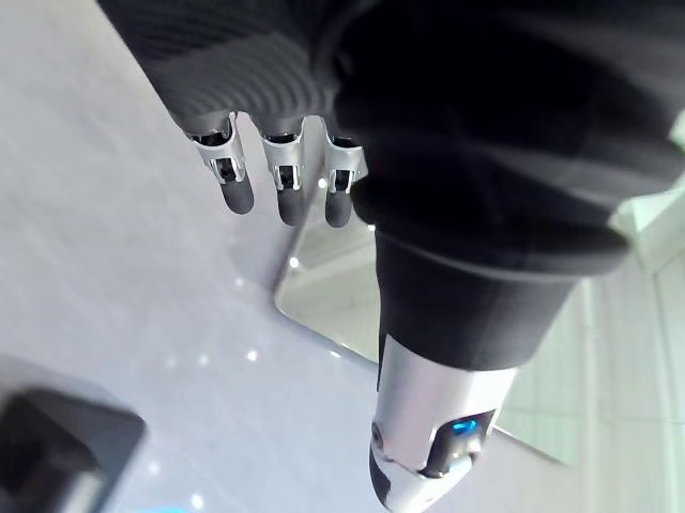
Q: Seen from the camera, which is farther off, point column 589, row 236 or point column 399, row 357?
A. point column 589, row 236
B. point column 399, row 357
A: B. point column 399, row 357
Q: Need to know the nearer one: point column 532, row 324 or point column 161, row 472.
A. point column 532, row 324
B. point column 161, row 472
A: A. point column 532, row 324
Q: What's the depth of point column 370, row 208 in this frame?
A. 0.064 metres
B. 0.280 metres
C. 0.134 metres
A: A. 0.064 metres
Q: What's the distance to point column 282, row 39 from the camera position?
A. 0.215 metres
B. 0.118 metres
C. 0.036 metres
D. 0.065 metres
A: D. 0.065 metres
